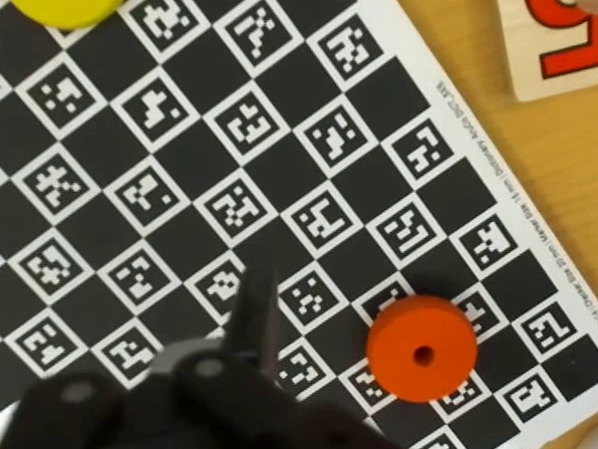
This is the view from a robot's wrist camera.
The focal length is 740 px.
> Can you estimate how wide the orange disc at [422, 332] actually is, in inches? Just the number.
1.4
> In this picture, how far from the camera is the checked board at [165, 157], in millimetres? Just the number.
231
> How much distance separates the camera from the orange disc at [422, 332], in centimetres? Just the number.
24.2
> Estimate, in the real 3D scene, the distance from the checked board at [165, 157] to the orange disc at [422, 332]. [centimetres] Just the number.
10.1
